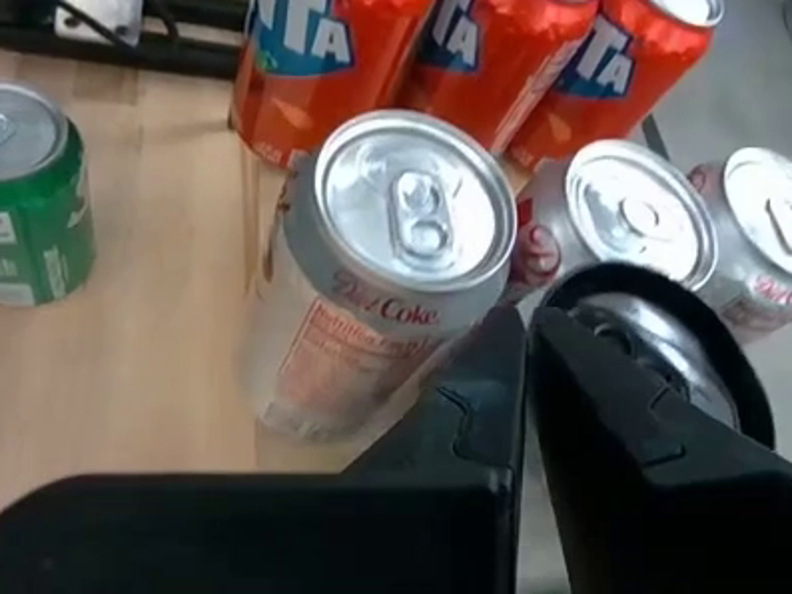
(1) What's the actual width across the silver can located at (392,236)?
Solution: To grasp the silver can located at (392,236), the gripper must open about 55 mm.
